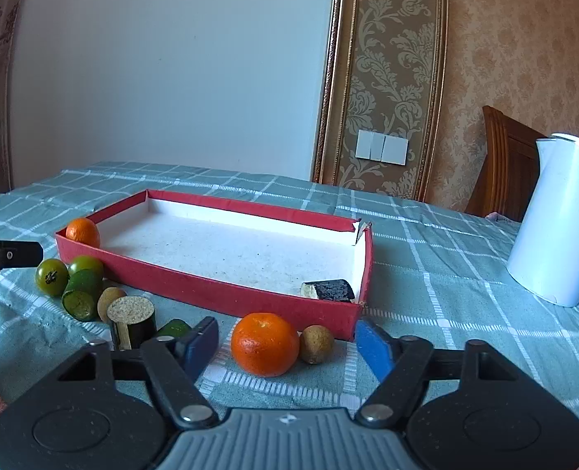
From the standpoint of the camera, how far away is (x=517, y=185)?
3.060 ft

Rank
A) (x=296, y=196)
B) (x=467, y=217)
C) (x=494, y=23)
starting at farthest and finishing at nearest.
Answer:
1. (x=494, y=23)
2. (x=467, y=217)
3. (x=296, y=196)

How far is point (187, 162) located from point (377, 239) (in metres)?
0.73

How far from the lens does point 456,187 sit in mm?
1043

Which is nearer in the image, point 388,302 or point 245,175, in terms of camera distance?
point 388,302

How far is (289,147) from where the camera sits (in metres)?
0.93

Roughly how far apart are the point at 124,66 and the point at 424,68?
0.99m

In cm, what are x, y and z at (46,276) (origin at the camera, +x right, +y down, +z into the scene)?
(-21.2, 3.3, 20.5)

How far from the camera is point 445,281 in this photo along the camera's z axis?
1.097ft

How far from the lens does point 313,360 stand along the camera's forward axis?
0.19 m

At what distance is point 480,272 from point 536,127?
45.92 inches

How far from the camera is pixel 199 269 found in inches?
11.70

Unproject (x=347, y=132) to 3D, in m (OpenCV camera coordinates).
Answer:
(0.177, -0.313, 0.891)

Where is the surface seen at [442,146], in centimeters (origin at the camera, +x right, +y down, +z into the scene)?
(55.2, -32.4, 98.3)

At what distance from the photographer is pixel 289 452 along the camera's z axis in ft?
0.14

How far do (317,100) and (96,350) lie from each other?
3.046 ft

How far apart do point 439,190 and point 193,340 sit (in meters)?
1.13

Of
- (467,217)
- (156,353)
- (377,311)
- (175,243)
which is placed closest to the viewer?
(156,353)

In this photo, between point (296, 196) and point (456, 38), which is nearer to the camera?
point (296, 196)

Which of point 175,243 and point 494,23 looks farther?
point 494,23

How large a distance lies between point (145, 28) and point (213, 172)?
2.030 feet

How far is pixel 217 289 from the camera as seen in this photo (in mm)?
226

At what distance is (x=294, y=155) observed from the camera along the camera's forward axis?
94.0 cm
